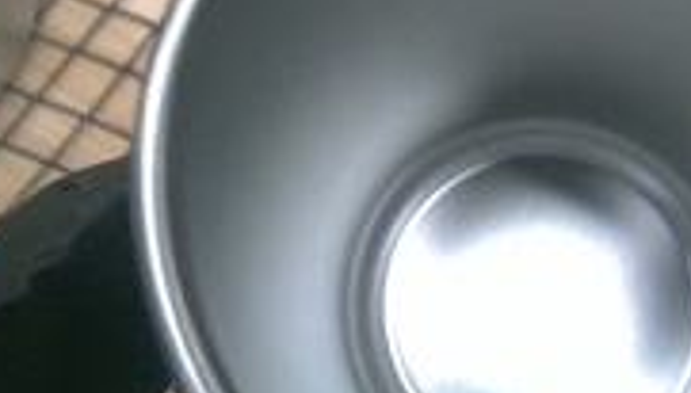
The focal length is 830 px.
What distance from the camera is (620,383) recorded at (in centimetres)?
10.8

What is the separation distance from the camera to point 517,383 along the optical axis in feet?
0.362

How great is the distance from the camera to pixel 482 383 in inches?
4.38

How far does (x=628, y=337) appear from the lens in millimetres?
110

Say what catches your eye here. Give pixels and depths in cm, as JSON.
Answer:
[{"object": "cup", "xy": [544, 307], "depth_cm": 11.3}]

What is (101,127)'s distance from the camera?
19.2 centimetres

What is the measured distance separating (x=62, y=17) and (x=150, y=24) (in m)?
0.020

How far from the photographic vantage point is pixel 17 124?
7.68 inches

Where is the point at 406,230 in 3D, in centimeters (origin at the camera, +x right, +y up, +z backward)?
(0.9, -0.5, -11.9)

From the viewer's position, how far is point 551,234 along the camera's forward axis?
0.116 meters

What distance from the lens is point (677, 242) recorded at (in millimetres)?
112

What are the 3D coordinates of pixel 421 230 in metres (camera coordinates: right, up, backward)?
(0.011, -0.005, -0.119)
